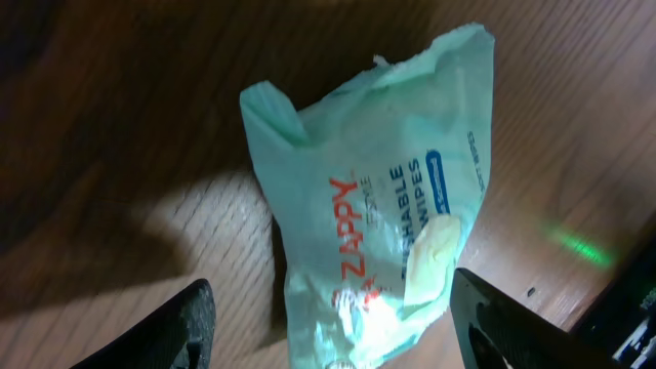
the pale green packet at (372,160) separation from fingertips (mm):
44
